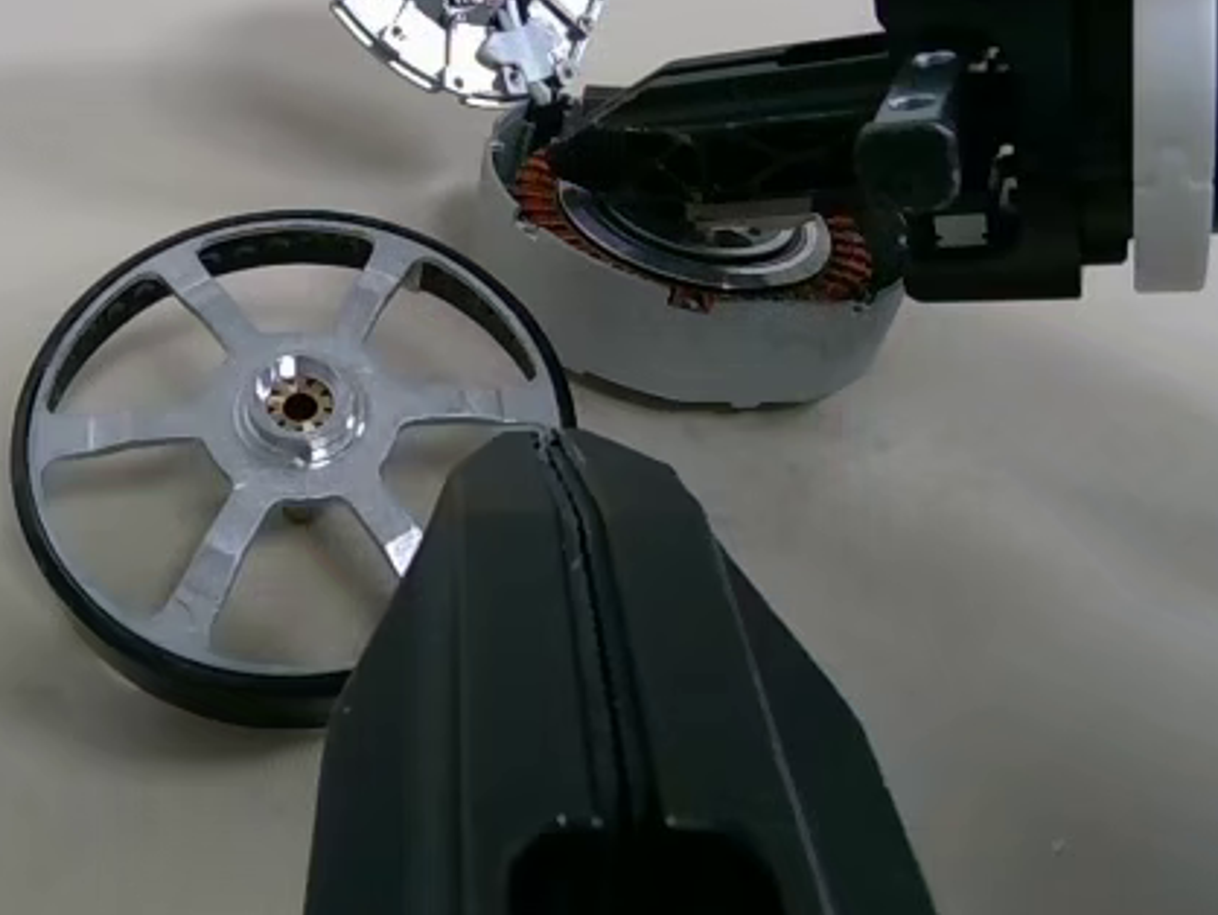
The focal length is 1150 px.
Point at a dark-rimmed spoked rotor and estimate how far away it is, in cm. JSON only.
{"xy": [301, 418], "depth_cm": 18.0}
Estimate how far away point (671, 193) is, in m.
0.215
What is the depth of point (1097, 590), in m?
0.208
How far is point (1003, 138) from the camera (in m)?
0.170
